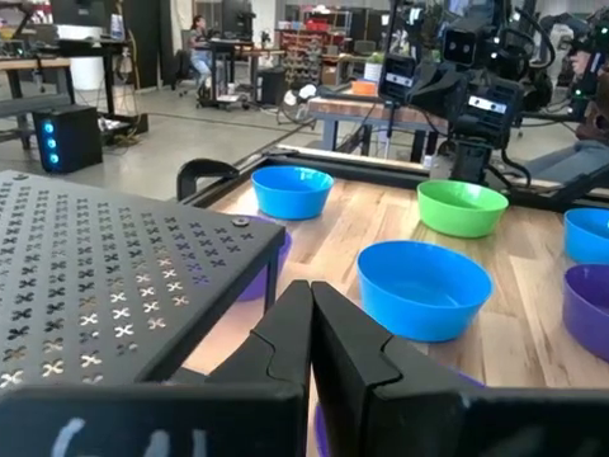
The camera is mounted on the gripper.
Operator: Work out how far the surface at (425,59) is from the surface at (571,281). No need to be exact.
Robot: 33 cm
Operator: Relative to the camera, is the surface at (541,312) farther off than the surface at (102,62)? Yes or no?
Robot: no
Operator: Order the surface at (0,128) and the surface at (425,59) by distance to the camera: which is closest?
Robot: the surface at (425,59)
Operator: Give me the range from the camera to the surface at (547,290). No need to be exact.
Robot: 46 cm
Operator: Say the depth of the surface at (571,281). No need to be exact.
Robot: 41 cm
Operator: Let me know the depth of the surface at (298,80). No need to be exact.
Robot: 570 cm
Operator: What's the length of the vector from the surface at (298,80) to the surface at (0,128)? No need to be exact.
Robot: 361 cm
